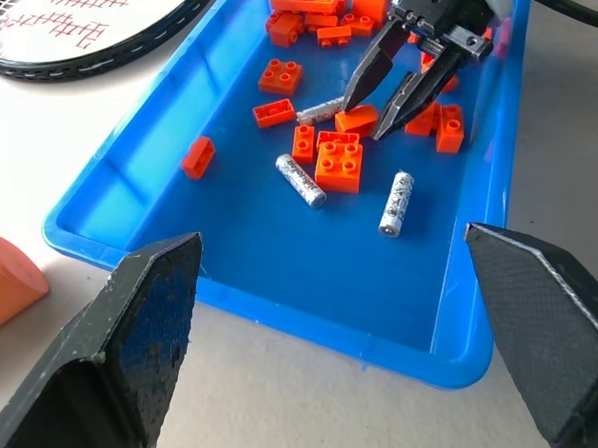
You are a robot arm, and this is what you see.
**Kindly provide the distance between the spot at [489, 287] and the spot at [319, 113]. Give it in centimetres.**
22.3 cm.

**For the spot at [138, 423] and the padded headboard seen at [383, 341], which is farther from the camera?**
I'd need a view that shows the padded headboard, and this one doesn't.

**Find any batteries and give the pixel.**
[396, 204]

